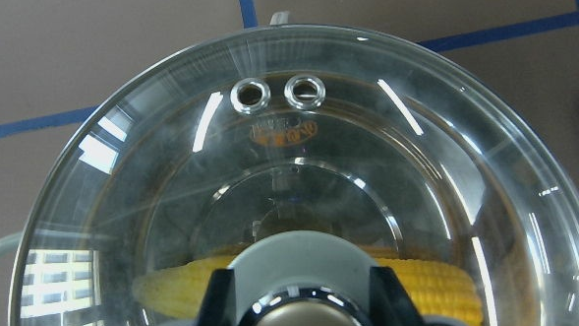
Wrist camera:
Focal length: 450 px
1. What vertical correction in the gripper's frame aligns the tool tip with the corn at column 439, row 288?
2.7 cm down.
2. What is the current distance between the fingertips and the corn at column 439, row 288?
9.9 cm.
